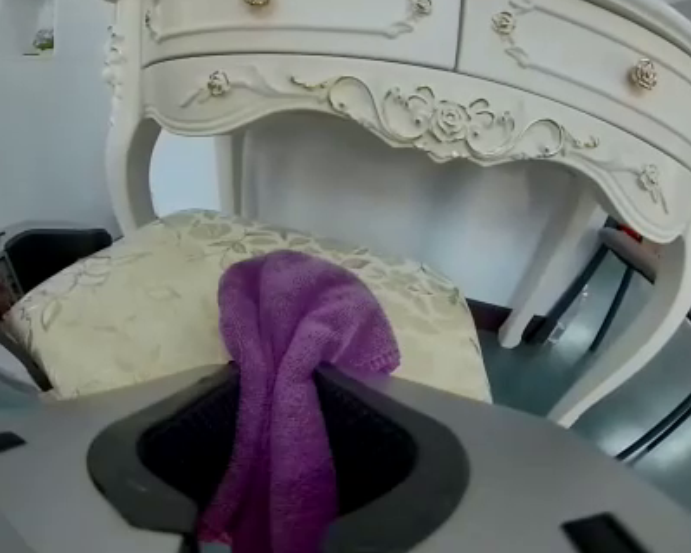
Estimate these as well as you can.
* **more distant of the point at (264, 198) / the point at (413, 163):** the point at (264, 198)
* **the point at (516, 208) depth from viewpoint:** 68 cm
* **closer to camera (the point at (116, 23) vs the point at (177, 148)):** the point at (116, 23)
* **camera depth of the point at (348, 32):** 20 cm
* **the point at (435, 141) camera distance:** 25 cm
